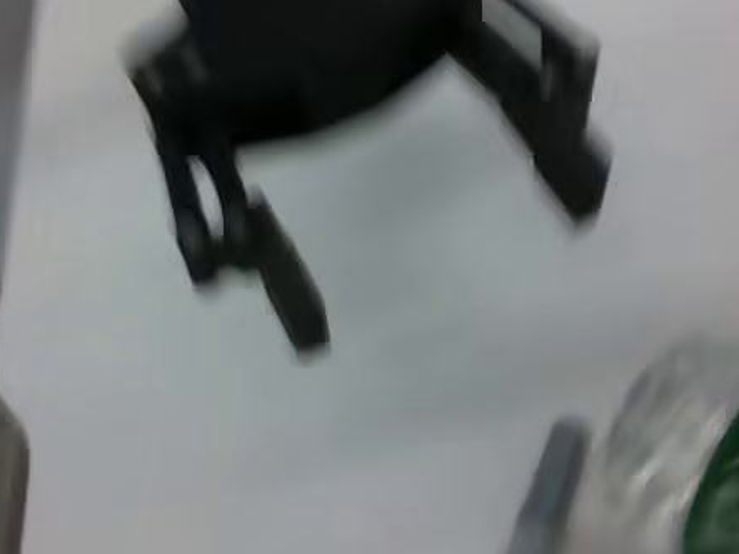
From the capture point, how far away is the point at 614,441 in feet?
0.888

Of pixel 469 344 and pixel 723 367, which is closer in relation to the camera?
pixel 723 367

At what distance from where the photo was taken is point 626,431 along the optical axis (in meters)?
0.267

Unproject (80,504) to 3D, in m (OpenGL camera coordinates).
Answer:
(-0.101, -0.080, -0.357)

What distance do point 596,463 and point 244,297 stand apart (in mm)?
154

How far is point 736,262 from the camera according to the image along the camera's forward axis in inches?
13.59

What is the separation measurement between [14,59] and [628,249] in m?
0.573

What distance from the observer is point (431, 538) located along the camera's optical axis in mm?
313

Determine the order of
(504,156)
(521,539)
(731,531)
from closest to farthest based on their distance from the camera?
(731,531) < (521,539) < (504,156)

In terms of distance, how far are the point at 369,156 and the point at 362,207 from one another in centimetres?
3.1

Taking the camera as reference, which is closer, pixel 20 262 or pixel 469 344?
pixel 469 344

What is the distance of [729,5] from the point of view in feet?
1.405

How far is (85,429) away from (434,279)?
14.2cm

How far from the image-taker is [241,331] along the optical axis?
389 mm

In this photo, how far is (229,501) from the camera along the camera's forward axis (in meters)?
0.341

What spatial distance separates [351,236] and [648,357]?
0.129 metres

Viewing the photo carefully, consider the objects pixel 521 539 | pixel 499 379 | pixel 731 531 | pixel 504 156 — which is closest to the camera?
pixel 731 531

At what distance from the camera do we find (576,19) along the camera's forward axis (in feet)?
1.484

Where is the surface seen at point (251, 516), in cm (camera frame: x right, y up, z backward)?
(-3.9, -7.9, -33.5)

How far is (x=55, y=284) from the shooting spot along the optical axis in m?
0.434

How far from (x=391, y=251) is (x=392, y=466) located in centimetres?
9.4

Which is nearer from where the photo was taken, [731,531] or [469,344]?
[731,531]

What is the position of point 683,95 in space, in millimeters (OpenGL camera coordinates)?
(124, 72, -403)
